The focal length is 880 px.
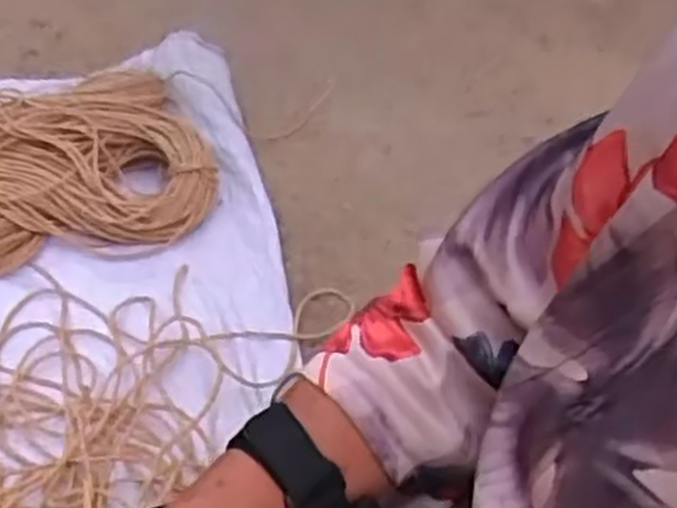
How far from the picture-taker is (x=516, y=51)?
58.49 inches

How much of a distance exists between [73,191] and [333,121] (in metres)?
0.397

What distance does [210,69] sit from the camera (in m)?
1.341

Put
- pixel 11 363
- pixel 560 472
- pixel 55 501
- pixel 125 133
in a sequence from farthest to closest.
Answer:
pixel 125 133, pixel 11 363, pixel 55 501, pixel 560 472

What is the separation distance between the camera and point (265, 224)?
1181 mm

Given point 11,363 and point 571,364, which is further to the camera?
point 11,363

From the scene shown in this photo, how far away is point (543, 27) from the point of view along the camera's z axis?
4.981ft

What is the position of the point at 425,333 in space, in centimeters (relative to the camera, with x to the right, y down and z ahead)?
(3.8, 3.5, 39.9)

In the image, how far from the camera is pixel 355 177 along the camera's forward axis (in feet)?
4.183

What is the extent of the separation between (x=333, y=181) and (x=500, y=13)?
47.7 cm

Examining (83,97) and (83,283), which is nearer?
(83,283)

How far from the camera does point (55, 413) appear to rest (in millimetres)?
971

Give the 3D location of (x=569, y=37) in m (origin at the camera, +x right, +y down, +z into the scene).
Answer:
(0.384, -0.364, 1.519)

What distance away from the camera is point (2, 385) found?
38.95 inches

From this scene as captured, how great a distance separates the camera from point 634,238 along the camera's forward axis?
0.295m

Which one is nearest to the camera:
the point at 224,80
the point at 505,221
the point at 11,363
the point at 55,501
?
the point at 505,221

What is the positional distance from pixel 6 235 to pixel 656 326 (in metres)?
0.972

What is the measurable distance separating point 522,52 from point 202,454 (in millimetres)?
897

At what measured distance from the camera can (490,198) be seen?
391 mm

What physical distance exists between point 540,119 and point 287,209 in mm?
450

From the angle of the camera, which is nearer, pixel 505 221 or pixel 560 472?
pixel 560 472

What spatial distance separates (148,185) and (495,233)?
36.37 inches

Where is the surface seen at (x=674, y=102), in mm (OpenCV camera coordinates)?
(112, -51, 311)
